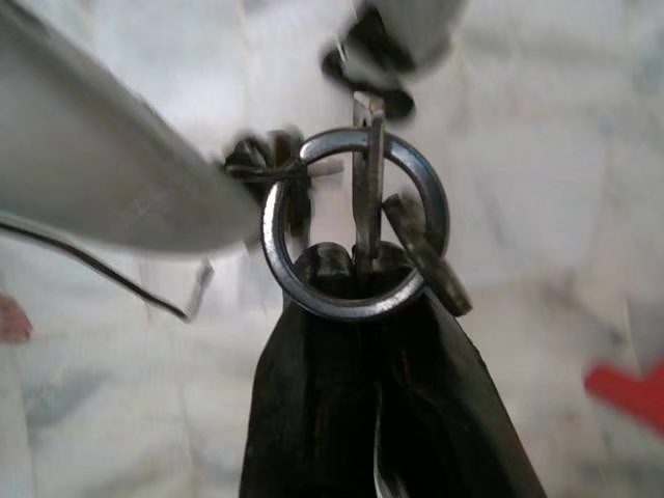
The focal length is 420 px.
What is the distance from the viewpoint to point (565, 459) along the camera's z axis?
2.741 feet

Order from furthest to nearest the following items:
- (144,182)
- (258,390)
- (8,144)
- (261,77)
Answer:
(261,77) → (144,182) → (8,144) → (258,390)

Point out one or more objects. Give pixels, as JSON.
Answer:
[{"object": "steel key ring", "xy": [440, 213]}]

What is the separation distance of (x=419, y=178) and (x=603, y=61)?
919 millimetres

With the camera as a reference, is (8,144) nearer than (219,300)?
Yes

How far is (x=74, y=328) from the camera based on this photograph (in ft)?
2.676

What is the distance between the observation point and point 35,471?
33.19 inches

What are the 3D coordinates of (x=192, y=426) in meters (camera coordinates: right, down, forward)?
(-0.275, 0.359, 0.818)

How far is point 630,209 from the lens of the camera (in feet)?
2.657

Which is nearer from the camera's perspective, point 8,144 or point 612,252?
point 8,144

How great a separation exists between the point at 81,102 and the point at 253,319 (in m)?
0.644

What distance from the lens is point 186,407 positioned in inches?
32.07

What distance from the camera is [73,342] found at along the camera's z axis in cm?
81.9

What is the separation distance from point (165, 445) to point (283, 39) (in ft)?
2.607

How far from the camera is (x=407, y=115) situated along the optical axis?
0.753 m

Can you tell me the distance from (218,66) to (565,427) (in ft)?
3.106

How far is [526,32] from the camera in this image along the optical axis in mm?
759

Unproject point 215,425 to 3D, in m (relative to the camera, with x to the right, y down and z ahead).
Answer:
(-0.229, 0.355, 0.813)
